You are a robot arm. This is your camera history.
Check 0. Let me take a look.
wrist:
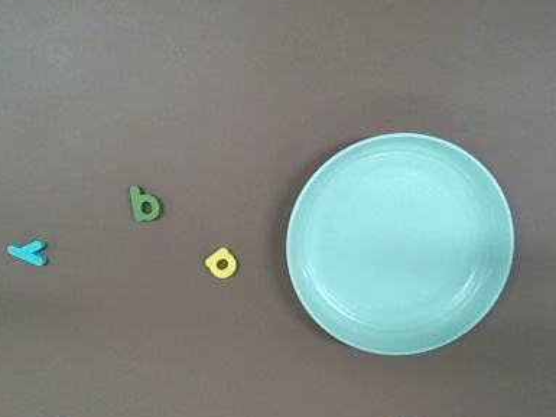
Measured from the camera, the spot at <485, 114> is 50 cm away.
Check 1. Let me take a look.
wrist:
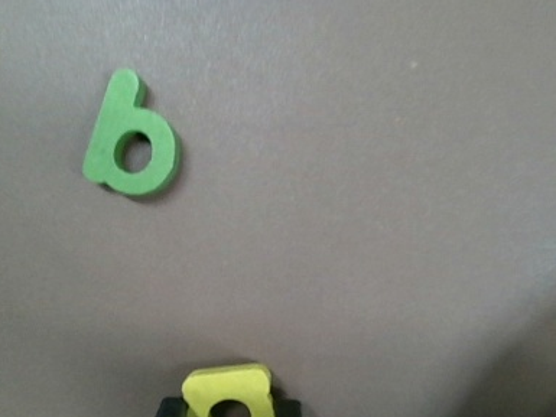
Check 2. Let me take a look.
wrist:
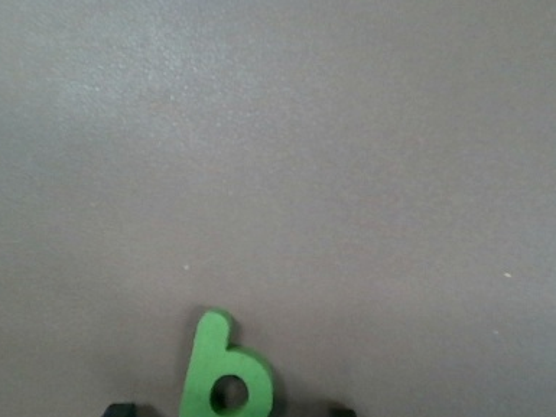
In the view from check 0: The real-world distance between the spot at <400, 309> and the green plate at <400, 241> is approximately 6 cm.
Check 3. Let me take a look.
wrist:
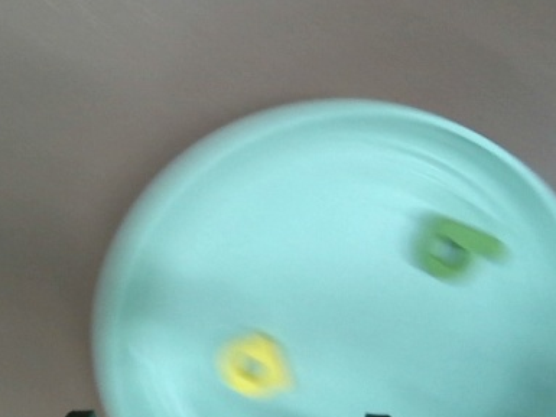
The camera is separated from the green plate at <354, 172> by 23 cm.
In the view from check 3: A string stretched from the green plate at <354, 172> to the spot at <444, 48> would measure 6 cm.
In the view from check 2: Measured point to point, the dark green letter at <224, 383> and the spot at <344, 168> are 7 cm apart.
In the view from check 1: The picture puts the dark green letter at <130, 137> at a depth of 16 cm.
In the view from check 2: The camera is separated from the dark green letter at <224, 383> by 16 cm.
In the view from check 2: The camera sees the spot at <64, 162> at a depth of 16 cm.
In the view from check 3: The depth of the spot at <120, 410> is 23 cm.
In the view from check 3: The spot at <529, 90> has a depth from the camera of 23 cm.
